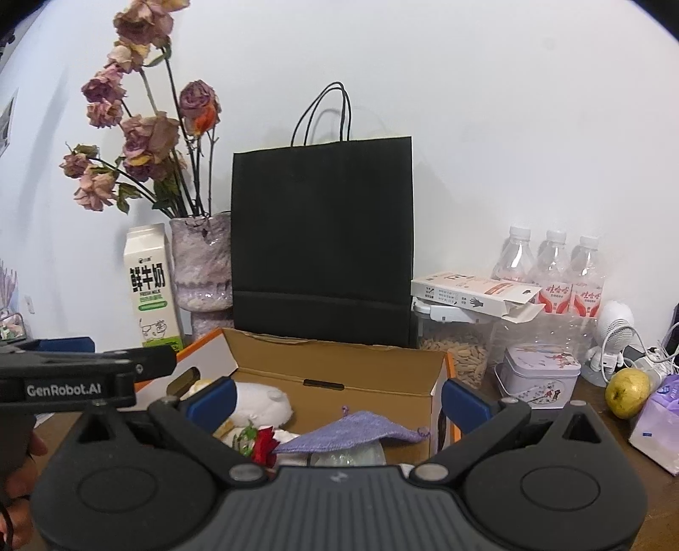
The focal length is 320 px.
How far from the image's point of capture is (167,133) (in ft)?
1.034

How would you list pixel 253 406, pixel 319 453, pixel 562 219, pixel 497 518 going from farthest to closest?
pixel 562 219
pixel 253 406
pixel 319 453
pixel 497 518

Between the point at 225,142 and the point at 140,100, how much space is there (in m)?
0.306

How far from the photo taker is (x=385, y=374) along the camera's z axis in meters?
0.398

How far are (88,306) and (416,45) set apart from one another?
1.055m

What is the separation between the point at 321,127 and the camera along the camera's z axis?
0.441 metres

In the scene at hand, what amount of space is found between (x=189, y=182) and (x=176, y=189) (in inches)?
2.60

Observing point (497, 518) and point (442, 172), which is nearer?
point (497, 518)

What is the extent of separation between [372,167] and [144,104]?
58.4cm

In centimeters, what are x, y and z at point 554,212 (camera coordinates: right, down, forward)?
(32.4, -14.1, 38.4)

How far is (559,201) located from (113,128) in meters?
0.958

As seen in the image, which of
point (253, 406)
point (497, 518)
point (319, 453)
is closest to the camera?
point (497, 518)

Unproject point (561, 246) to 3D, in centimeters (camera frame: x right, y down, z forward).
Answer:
(32.3, -8.7, 37.4)

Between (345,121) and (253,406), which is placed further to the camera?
(345,121)

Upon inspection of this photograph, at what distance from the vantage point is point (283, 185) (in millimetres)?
378

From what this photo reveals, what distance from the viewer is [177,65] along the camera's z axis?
1.486 feet

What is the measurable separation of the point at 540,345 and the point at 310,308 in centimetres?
33.1

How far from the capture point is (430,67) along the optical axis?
365 millimetres

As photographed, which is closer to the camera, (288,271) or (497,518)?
(497,518)

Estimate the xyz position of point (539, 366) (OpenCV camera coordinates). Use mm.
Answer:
(248, 75, 333)

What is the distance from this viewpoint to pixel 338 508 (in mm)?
46

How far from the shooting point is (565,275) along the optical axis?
1.252ft

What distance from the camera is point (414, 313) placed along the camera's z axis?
0.379 metres
